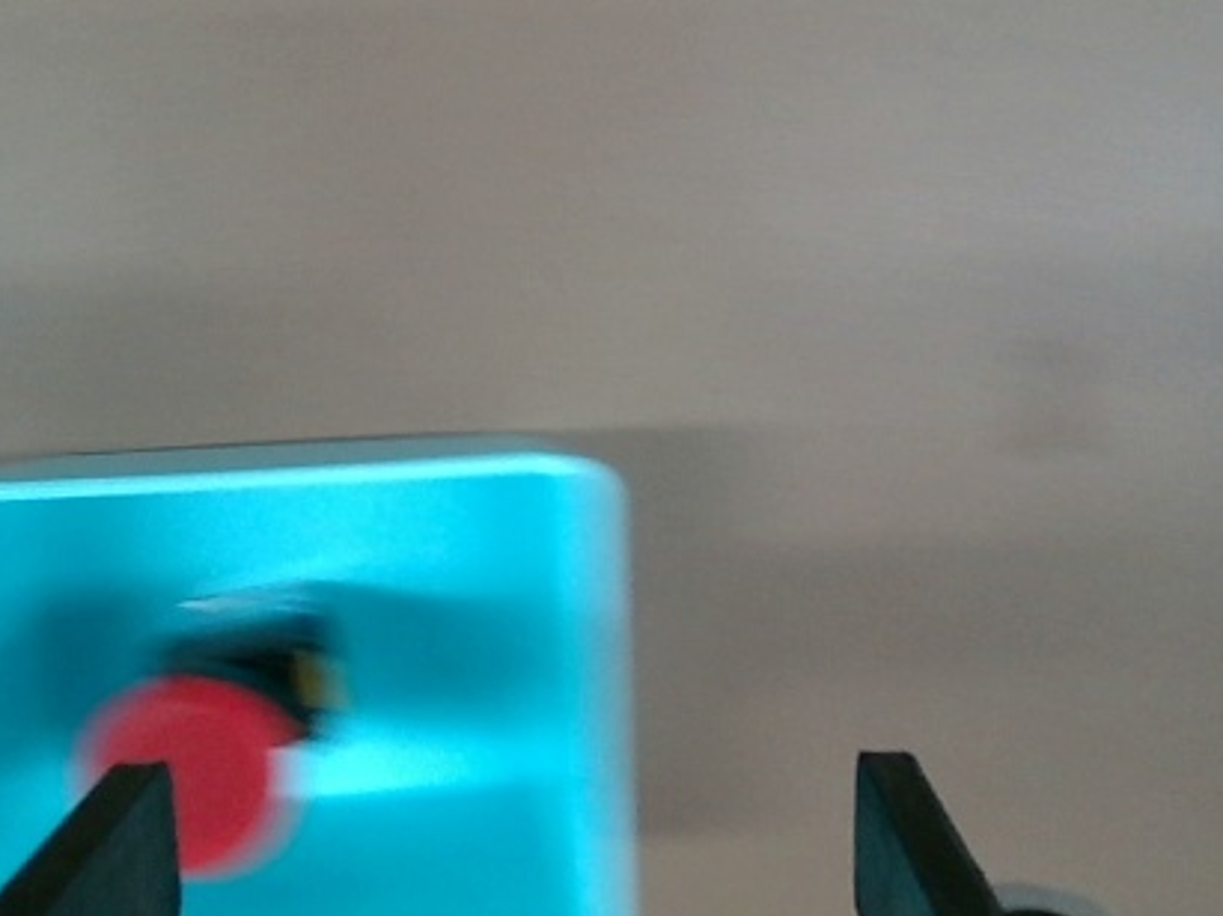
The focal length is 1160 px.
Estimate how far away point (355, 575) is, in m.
0.289
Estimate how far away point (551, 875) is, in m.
0.261
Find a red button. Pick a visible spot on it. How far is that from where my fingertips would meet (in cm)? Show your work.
Where the fingertips would meet: pixel (523, 784), depth: about 16.4 cm
Red button: pixel (218, 736), depth: about 20.9 cm
Forward = object depth - fingertip depth = 20.9 - 16.4 = 4.5 cm
Right of the fingertips: about -5.8 cm
Down from the fingertips: about 0.8 cm
Total distance = sqrt(forward^2 + right^2 + down^2) = sqrt(4.5^2 + (-5.8)^2 + 0.8^2) = 7.4 cm
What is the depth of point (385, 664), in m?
0.292
